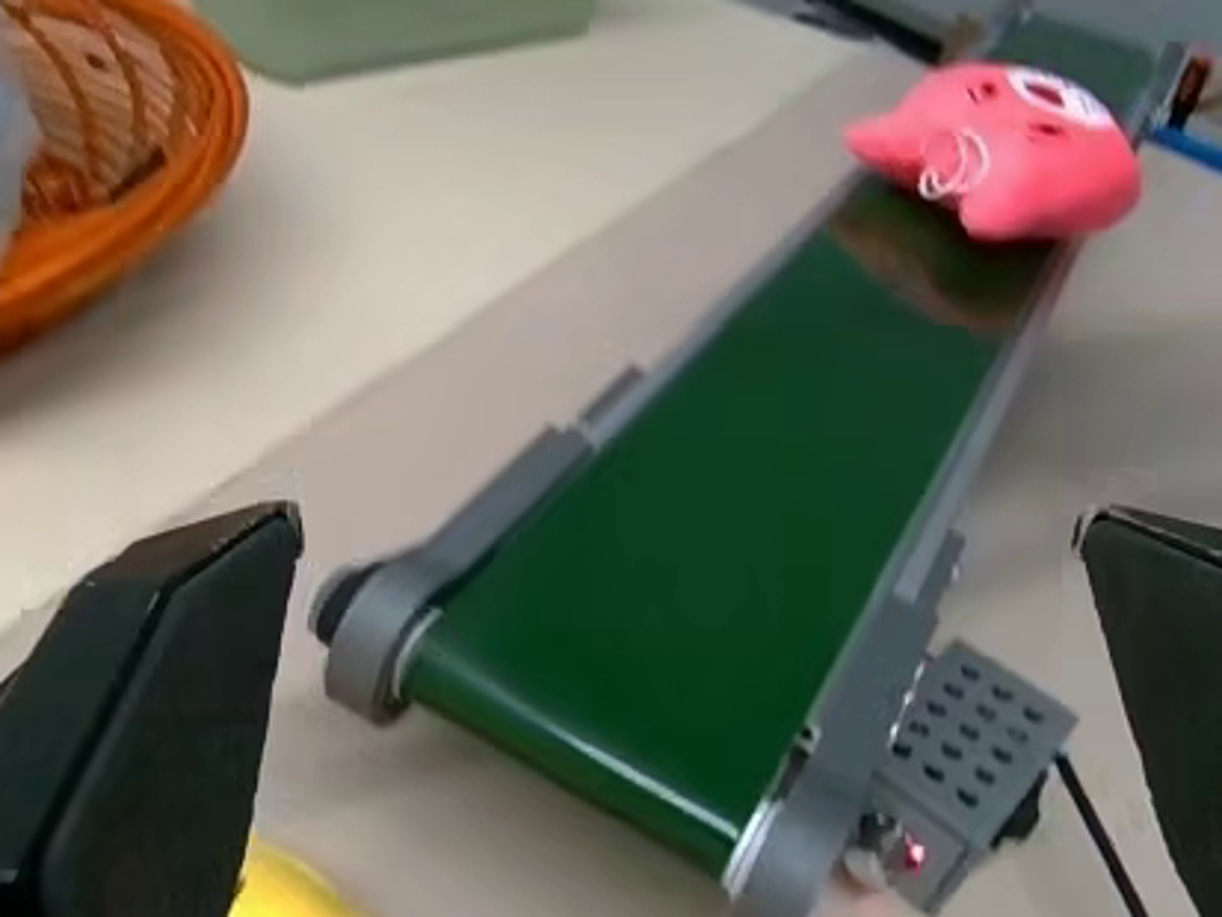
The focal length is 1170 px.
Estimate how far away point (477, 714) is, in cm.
22.0
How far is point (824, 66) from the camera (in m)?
0.752
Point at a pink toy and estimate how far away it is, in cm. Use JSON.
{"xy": [986, 140], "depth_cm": 37.6}
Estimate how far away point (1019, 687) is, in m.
0.294
